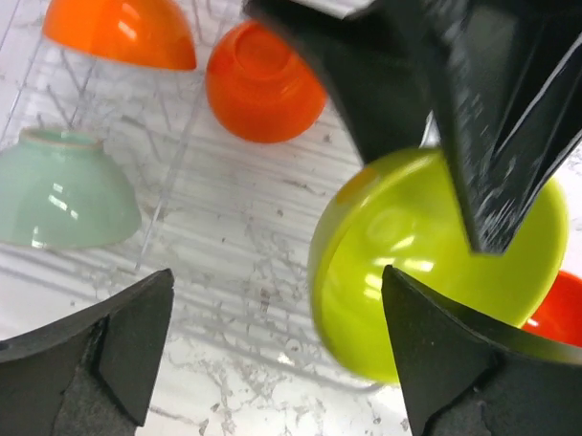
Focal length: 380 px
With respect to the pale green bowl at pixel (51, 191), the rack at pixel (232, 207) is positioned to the right in the frame.
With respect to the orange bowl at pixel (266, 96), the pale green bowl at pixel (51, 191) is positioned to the left in the frame.
